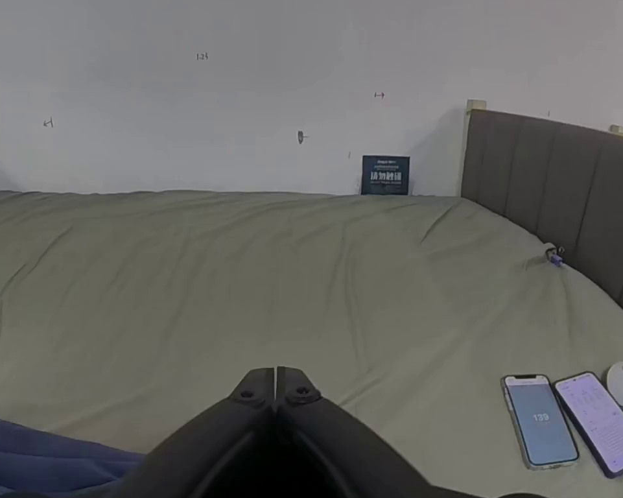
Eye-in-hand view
> How far does the camera sit from the surface at column 493, row 223? Use a full sentence.
The depth of the surface at column 493, row 223 is 88.0cm.
> Of the surface at column 65, row 302 and the surface at column 362, row 150, which one is farther from the camera? Use a full sentence.
Between the surface at column 362, row 150 and the surface at column 65, row 302, the object deeper in the scene is the surface at column 362, row 150.
> Depth difference? the surface at column 30, row 118 vs. the surface at column 463, row 333. Use a full sentence.
Depth-wise, the surface at column 30, row 118 exceeds the surface at column 463, row 333 by 58.2cm.
> What's the distance from my viewpoint to the surface at column 385, row 35? Use a full sentence.
The surface at column 385, row 35 is at a depth of 110.4cm.
> How far is the surface at column 463, row 333 from the surface at column 362, row 150? Use a full sentence.
Between the surface at column 463, row 333 and the surface at column 362, row 150, the distance is 88.6cm.
> Range to the surface at column 0, row 161? Use a full sentence.
In camera coordinates, the surface at column 0, row 161 has a depth of 114.9cm.
